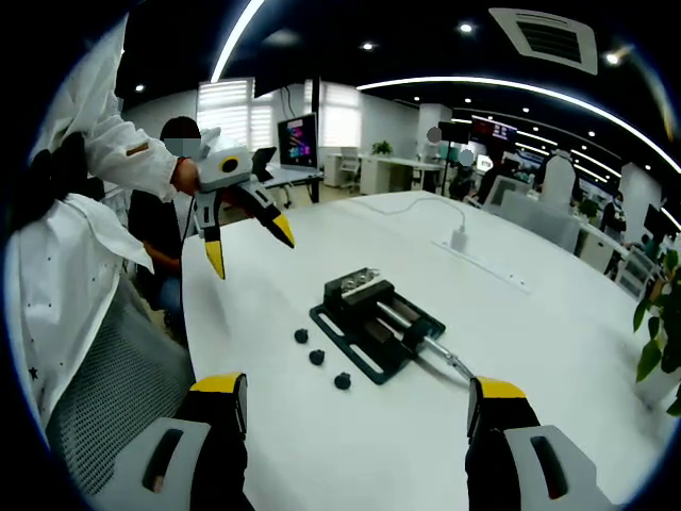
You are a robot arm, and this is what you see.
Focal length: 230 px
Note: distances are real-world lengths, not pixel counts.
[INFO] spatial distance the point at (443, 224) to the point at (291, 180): 54 centimeters
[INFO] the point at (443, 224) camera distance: 71 centimeters
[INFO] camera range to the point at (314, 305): 34 centimeters
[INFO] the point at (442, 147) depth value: 338 centimeters
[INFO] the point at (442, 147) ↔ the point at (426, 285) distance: 402 centimeters
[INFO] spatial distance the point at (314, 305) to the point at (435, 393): 21 centimeters
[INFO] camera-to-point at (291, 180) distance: 72 centimeters
